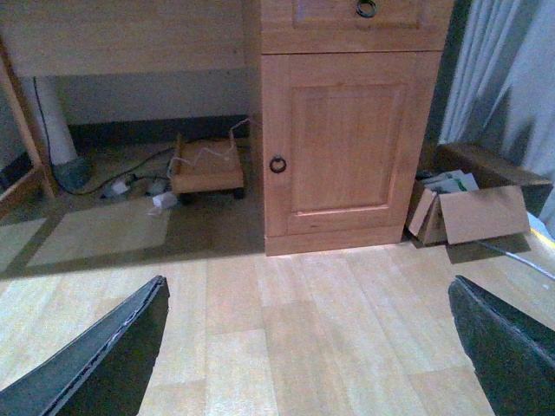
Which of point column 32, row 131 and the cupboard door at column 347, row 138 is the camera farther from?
point column 32, row 131
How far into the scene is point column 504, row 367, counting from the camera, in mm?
79
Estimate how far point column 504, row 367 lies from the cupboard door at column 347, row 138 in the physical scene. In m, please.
0.800
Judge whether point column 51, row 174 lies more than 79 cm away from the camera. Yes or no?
yes
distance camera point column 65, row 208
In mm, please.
1268
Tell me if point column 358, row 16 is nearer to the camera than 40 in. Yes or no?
yes
